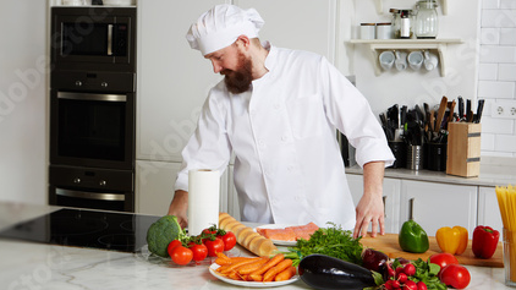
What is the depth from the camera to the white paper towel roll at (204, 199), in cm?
198.7
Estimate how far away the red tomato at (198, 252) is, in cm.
184.1
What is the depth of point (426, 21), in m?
3.750
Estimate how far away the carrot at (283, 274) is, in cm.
167.7
